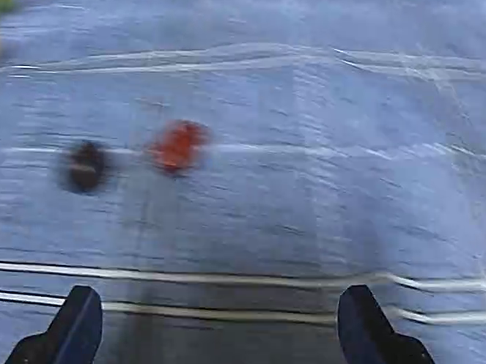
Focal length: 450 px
I want to know how far the dark fruit at (83,166) is from the camera. A rough figure will do. -> 0.19m
Wider than 0.043m? I mean the dark fruit at (83,166). (yes/no) -> No
How far does the red fruit at (177,144) lie from the point of view of this shot? A rough figure will do. -> 0.19m
